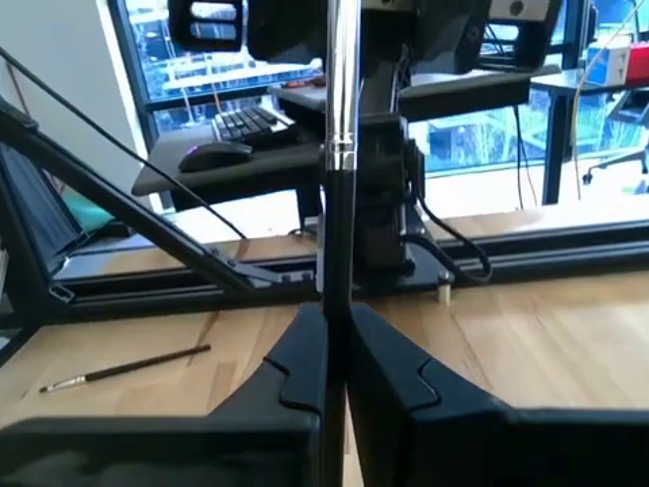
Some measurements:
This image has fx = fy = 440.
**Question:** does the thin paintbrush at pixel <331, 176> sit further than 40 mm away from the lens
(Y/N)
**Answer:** Y

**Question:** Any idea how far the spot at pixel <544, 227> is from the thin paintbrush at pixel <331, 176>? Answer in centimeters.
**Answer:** 48.4 cm

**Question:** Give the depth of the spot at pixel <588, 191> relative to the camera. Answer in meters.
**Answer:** 2.880 m

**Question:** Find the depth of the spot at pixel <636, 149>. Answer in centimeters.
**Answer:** 305.0 cm

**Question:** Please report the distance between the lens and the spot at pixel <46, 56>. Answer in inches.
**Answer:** 107.0 in

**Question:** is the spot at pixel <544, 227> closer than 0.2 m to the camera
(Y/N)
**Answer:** N

